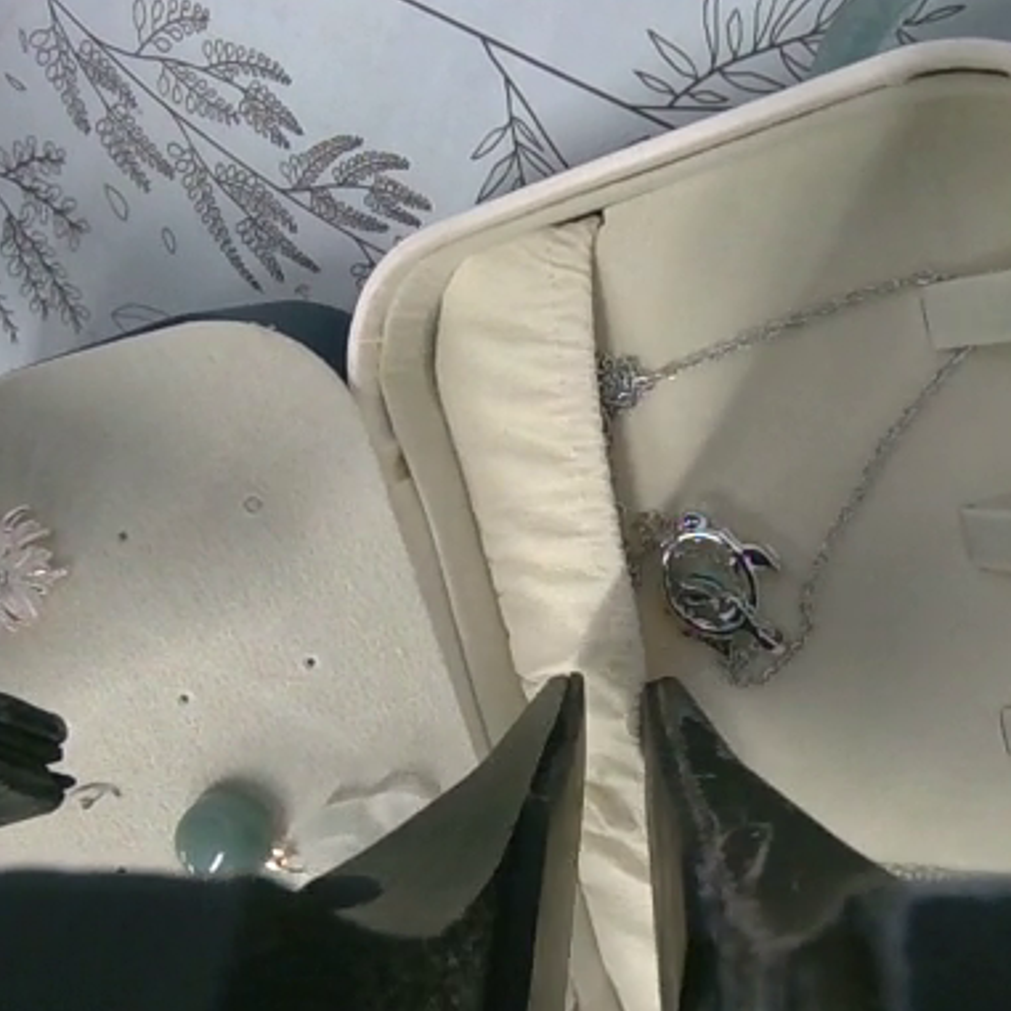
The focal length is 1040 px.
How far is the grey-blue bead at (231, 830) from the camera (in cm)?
15.4
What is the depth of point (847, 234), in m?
0.12
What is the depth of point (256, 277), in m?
0.18
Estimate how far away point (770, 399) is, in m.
0.13
